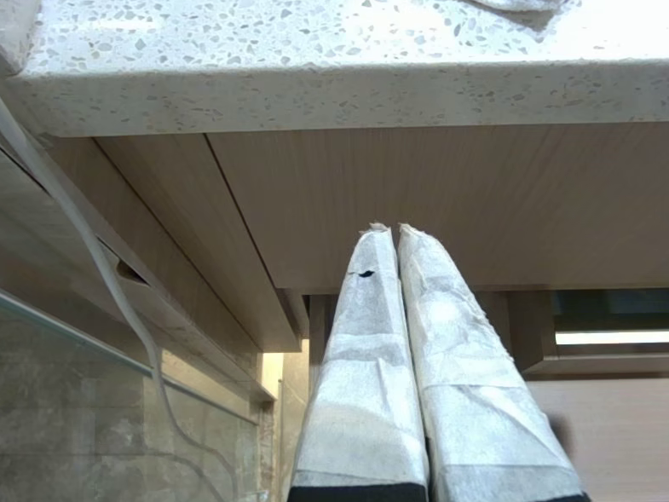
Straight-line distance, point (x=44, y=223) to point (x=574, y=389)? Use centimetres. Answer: about 65.6 cm
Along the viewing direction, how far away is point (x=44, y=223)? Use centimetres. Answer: about 25.6 cm
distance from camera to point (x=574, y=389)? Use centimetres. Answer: about 69.4 cm
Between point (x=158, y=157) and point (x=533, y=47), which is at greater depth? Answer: point (x=158, y=157)
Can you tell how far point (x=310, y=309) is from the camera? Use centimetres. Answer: about 60.9 cm
